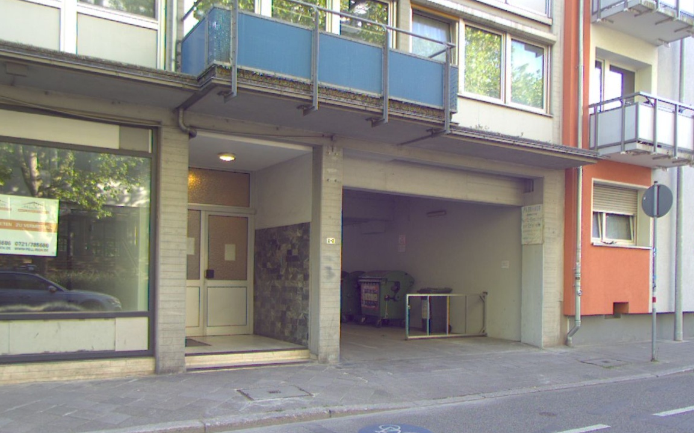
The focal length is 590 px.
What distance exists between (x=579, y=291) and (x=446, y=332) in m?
2.91

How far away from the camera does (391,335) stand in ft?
40.1

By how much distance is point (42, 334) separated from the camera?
23.7ft

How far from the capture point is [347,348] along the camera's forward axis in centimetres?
1028

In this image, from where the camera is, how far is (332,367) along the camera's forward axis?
28.3 feet

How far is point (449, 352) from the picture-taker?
10488 millimetres

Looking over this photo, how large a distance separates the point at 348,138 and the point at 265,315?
3664mm

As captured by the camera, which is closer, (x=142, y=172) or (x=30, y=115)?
(x=30, y=115)

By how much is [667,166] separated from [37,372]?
1400 cm

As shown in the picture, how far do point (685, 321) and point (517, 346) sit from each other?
6.25 meters

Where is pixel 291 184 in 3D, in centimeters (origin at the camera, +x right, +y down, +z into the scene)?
(-96, -52, 1021)

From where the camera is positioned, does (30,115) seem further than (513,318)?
No

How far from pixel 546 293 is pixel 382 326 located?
3.98 m

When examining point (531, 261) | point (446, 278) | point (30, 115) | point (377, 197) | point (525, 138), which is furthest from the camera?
point (377, 197)

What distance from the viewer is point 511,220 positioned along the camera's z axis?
518 inches

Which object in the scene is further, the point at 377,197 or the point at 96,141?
the point at 377,197

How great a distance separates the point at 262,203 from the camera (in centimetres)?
1116

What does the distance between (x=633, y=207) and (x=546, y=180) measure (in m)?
3.21

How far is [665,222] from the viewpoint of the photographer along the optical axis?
14.5 m

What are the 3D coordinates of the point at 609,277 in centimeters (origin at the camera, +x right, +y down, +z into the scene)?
(573, 130, 1322)

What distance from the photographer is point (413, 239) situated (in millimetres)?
15885

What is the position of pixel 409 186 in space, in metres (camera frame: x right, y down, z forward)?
(1.15, -0.53, 11.20)

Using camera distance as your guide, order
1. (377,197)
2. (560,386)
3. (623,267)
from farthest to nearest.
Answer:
(377,197), (623,267), (560,386)
